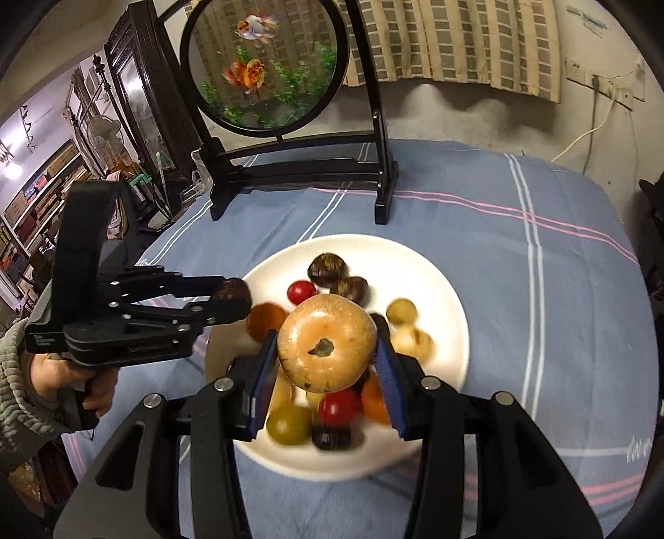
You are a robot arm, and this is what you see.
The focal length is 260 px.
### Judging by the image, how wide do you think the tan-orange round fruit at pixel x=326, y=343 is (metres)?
0.04 metres

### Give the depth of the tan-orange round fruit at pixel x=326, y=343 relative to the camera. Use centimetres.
10 centimetres

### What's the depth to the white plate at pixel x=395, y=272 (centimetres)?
27 centimetres

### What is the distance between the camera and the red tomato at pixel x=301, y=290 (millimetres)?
267 millimetres

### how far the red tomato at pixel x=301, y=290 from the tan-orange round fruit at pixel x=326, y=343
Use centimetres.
17 centimetres

